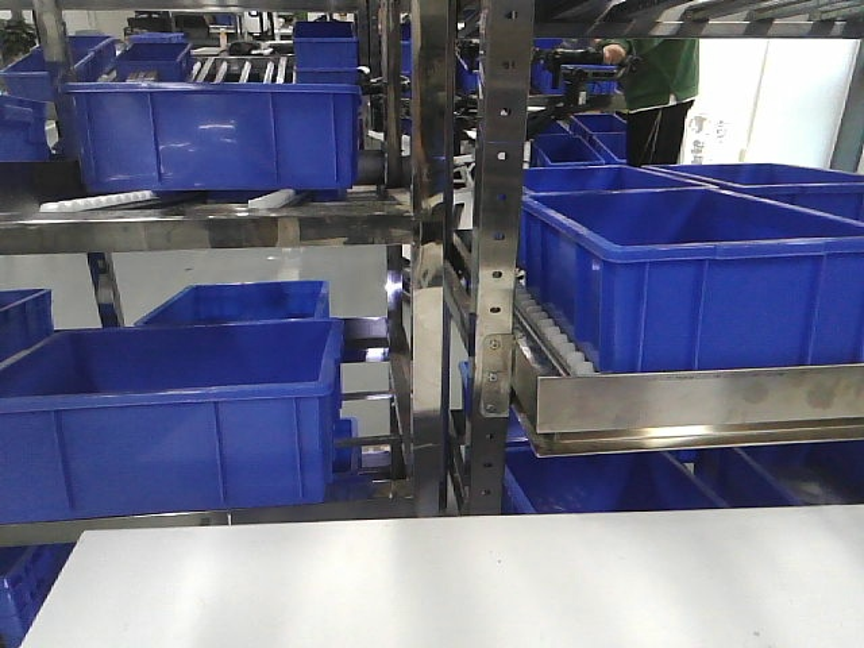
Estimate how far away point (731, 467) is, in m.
1.44
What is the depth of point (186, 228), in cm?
74.4
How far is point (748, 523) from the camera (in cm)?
79.1
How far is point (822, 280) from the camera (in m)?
0.76
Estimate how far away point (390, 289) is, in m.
1.69
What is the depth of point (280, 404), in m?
0.84
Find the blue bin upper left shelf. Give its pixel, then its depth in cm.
(184, 138), 111.1 cm
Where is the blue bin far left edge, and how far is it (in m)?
(26, 312), 1.391 m
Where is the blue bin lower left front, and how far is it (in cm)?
(119, 420), 84.1 cm
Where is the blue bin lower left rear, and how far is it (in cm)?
(240, 301), 156.7 cm
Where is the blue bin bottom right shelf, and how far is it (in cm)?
(751, 475), 129.0 cm
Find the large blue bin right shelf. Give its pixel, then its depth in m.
(672, 276), 0.748 m
